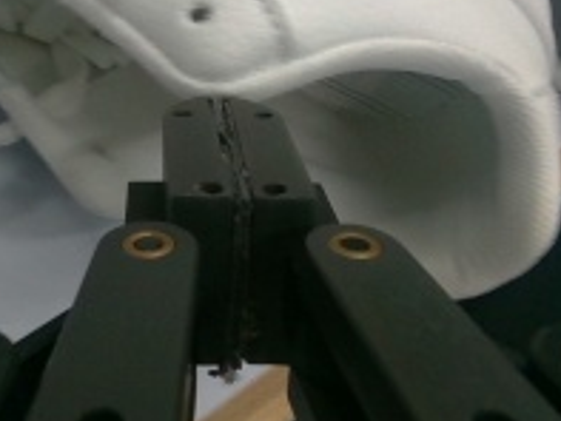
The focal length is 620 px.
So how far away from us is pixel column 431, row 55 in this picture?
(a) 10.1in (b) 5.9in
b

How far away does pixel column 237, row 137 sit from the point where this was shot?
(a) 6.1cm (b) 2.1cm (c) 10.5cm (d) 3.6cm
c

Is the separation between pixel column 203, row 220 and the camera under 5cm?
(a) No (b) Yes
a

